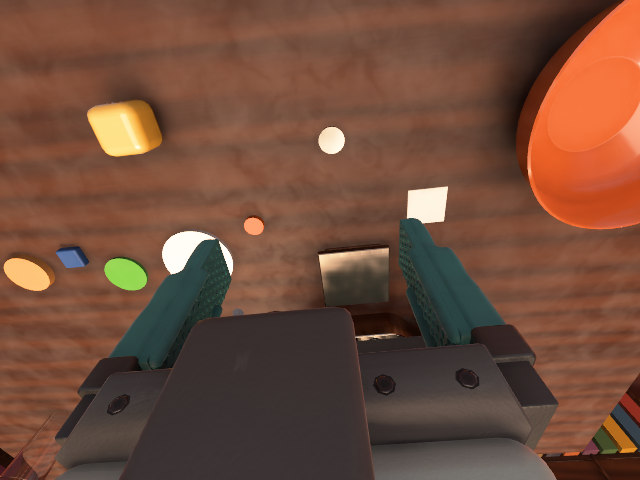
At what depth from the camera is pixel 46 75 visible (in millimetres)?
304

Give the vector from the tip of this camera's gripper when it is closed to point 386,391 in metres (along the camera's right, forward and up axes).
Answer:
(0.019, -0.096, -0.026)

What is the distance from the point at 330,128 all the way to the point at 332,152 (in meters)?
0.03

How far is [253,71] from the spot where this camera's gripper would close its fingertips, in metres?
0.24

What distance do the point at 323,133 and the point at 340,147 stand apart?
2.5cm

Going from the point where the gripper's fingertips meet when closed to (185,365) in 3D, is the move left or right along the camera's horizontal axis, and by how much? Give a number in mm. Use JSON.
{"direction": "left", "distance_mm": 17}

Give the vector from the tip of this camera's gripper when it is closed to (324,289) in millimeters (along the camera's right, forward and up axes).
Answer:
(12, 276, -68)

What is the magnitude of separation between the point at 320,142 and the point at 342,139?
0.084ft

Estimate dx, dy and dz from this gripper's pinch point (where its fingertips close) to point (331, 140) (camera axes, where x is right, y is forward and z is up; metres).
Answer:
(0.018, 0.175, 0.121)

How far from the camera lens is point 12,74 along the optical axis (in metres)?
0.30

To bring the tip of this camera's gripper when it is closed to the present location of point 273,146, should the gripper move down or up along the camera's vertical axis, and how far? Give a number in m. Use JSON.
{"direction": "up", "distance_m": 0.116}

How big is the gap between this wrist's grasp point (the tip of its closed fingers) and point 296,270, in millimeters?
282

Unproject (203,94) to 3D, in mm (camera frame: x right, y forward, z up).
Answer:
(-126, 313, 157)

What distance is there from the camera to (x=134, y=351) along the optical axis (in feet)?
0.30

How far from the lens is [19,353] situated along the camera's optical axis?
53.2 centimetres

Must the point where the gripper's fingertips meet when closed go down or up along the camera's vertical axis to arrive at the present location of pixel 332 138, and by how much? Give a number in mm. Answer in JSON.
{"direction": "up", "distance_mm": 122}

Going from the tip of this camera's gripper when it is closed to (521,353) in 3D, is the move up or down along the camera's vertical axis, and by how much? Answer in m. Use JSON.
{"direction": "down", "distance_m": 0.023}

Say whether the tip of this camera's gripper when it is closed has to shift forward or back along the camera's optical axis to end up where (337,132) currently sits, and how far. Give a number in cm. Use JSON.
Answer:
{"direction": "forward", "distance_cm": 17.1}

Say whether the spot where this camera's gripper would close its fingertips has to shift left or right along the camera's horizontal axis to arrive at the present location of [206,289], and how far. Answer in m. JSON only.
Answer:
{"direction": "left", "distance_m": 0.047}

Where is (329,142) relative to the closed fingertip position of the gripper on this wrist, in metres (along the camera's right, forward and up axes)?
(0.016, 0.176, 0.119)
